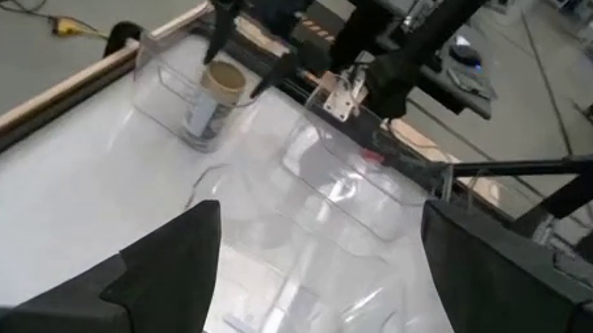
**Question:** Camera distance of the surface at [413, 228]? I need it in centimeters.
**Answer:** approximately 72.0 cm

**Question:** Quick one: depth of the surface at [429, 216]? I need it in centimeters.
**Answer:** approximately 10.4 cm

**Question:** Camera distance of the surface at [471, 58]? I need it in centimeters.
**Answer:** approximately 123.8 cm

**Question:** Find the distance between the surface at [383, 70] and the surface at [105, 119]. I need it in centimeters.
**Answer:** approximately 45.4 cm

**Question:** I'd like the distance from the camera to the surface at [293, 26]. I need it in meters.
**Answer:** approximately 0.515 m

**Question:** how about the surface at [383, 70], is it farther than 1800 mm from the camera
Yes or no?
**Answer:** no

